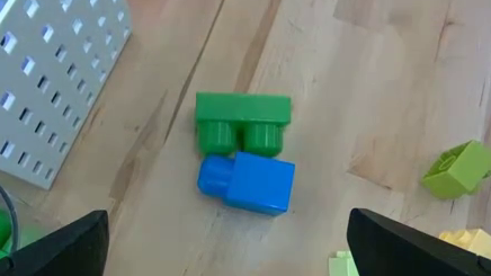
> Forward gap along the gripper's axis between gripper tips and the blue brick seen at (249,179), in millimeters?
116 millimeters
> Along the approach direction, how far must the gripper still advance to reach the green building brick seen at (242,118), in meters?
0.138 meters
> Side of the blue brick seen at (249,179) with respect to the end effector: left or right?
right
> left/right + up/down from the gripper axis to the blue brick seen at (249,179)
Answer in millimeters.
right 21 millimeters / down 35 millimeters
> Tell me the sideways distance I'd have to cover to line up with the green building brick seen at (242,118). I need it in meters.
right 0.018 meters
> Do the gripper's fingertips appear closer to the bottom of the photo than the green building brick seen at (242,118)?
yes
